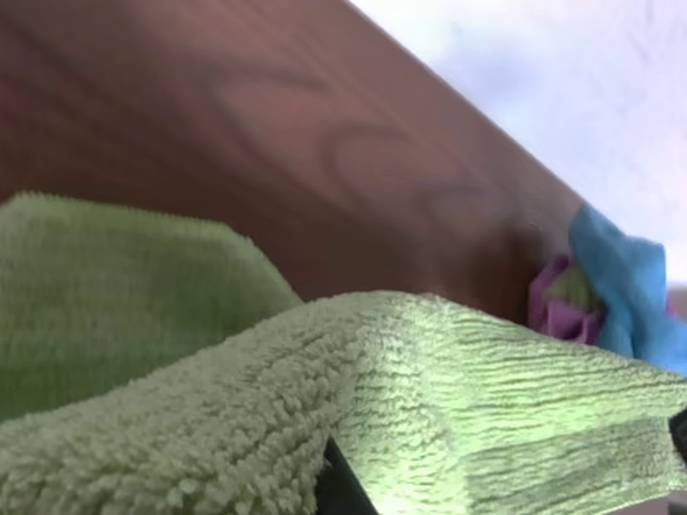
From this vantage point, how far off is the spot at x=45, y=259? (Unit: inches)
7.2 inches
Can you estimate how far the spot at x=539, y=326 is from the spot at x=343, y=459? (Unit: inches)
17.5 inches
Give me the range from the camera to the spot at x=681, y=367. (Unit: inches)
18.2 inches
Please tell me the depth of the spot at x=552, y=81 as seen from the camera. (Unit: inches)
18.9 inches
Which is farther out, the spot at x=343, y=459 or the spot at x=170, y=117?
The spot at x=170, y=117
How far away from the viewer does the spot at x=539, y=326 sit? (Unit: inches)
19.2 inches
